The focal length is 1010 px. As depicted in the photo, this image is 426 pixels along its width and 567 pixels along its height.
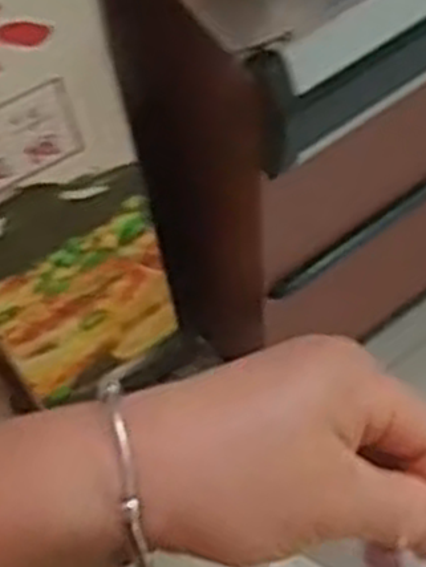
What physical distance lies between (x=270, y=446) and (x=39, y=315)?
0.79m

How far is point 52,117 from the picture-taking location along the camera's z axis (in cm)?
82.9

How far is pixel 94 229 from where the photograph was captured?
1.02 meters

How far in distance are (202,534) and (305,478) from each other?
3.7 cm

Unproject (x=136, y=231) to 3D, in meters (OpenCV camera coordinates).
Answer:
(-0.080, -0.055, 1.056)

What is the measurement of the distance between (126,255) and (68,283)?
0.07 metres

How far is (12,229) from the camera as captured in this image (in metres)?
0.94

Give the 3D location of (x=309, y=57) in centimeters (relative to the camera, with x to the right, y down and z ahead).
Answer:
(6.9, -16.1, 70.3)

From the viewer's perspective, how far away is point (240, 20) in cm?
77.4

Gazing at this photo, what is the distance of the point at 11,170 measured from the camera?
2.833ft

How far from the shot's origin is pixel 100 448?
1.070ft

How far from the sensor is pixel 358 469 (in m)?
0.34

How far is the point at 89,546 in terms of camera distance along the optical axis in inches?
12.86

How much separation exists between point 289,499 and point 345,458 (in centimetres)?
2.2

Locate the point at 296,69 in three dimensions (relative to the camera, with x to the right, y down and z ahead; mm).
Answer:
(59, -151, 698)

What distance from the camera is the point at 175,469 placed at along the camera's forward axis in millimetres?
327
